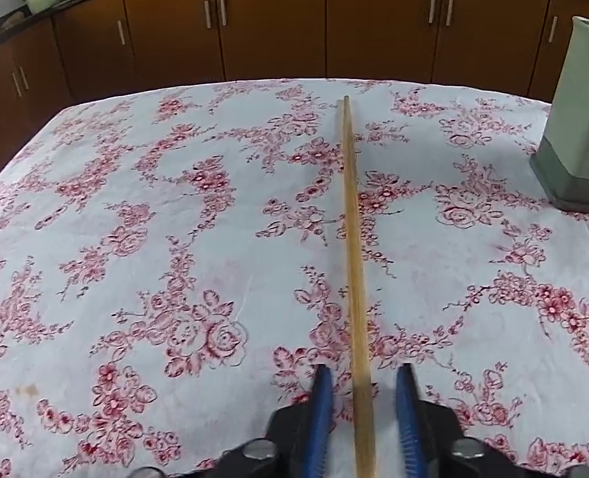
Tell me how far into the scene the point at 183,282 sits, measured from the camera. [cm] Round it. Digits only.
16
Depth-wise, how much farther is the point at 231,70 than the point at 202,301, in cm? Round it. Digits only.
114
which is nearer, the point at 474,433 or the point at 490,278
point at 474,433
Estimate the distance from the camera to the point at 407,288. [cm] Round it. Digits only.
15
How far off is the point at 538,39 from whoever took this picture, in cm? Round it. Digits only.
98
